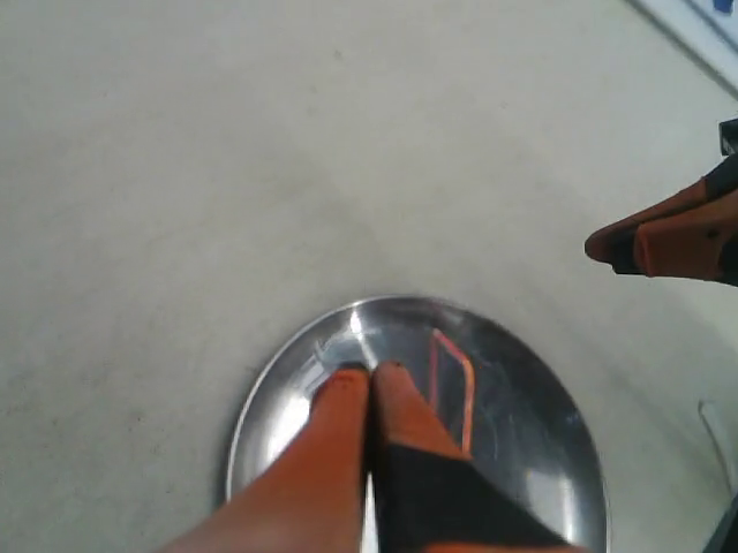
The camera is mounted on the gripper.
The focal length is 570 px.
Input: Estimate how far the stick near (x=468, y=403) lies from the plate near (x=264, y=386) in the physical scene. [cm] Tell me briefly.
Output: Around 15.2 centimeters.
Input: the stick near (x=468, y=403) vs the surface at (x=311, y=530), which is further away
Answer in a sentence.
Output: My answer is the stick near (x=468, y=403).
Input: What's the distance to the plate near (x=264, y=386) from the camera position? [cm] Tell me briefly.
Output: 38.7 centimeters.
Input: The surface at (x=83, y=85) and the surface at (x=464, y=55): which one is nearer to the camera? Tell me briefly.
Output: The surface at (x=83, y=85), I think.
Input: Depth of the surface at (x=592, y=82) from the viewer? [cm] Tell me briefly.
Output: 68.3 centimeters.
